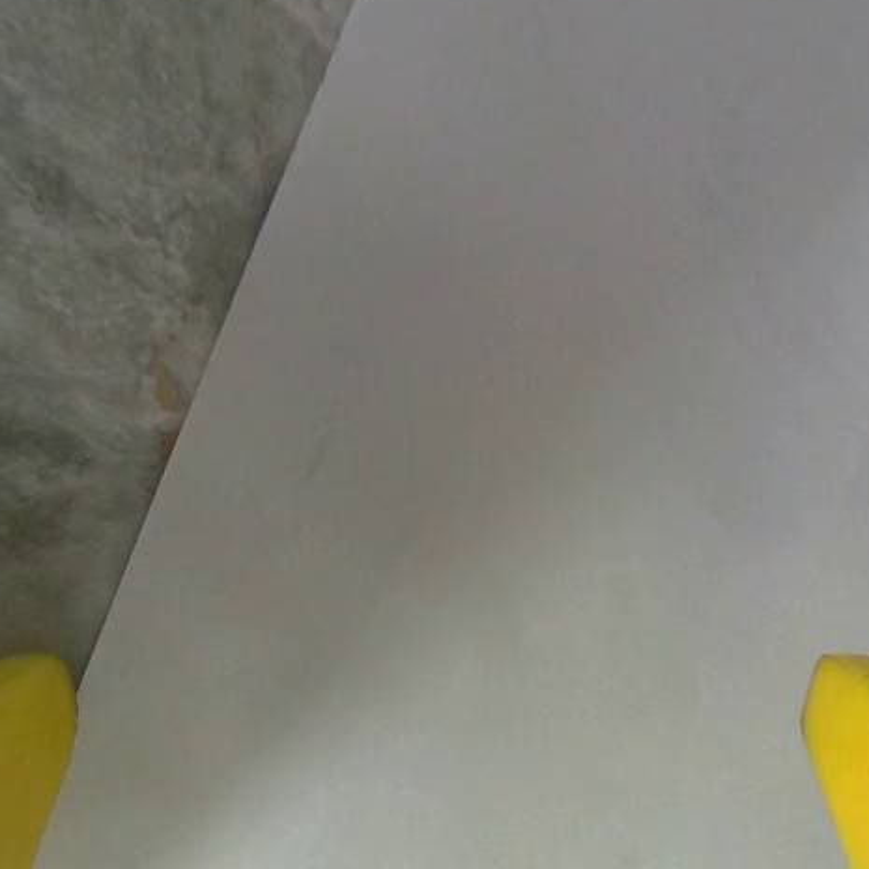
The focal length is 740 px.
Question: If I want the fingers aimed exactly at the paper at pixel [602, 412], how do I shift them without going forward? No need to be exact. Answer in a sentence.
Answer: Shift it 23 mm right and 28 mm up.

Question: What is the depth value of the paper at pixel [602, 412]? No need to be exact. Answer in a sentence.
Answer: That's 103 mm.

